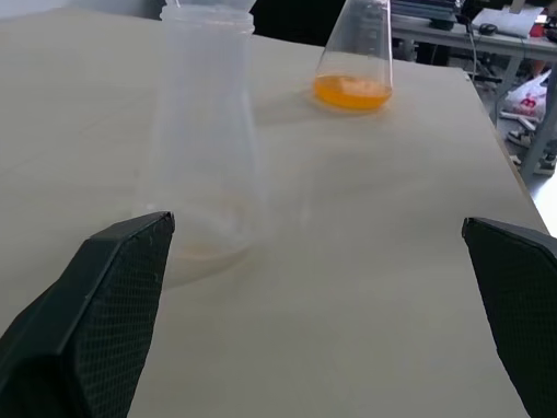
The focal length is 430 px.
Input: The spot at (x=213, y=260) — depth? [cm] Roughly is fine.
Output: It's about 24 centimeters away.
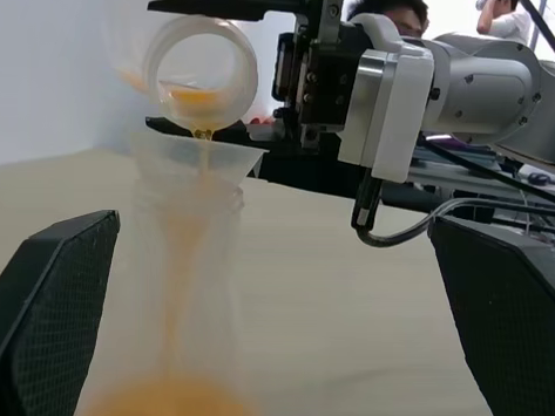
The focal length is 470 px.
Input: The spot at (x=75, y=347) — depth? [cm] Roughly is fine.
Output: It's about 7 centimeters away.
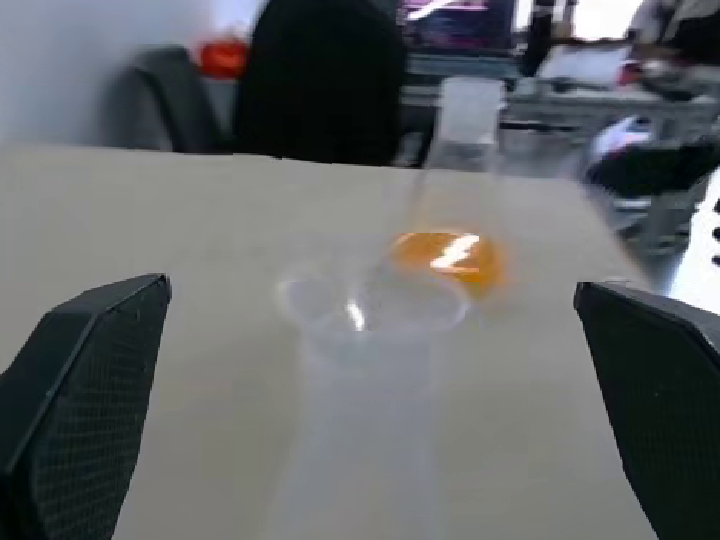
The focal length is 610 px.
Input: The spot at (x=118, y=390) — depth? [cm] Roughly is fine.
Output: It's about 8 centimeters away.
